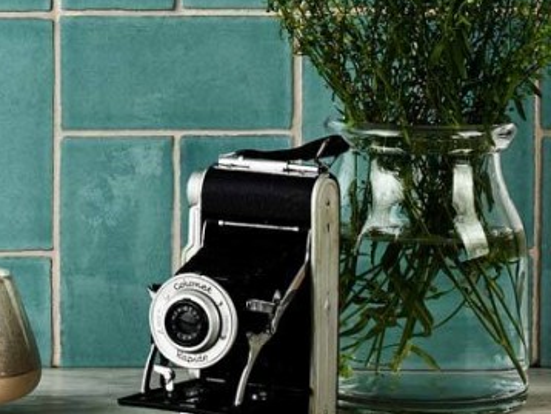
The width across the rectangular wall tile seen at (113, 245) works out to 0.07 m.
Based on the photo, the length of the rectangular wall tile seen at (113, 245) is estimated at 0.14 m.
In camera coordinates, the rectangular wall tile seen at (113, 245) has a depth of 1.52 m.
